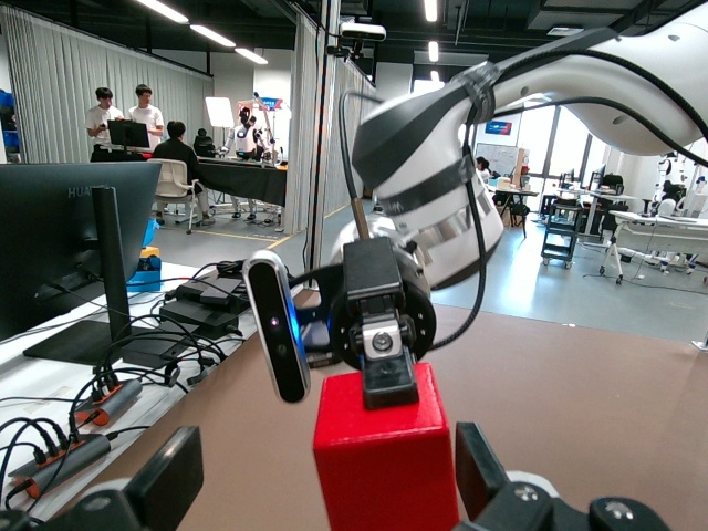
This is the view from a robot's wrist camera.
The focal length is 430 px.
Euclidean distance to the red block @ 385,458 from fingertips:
0.034 meters.
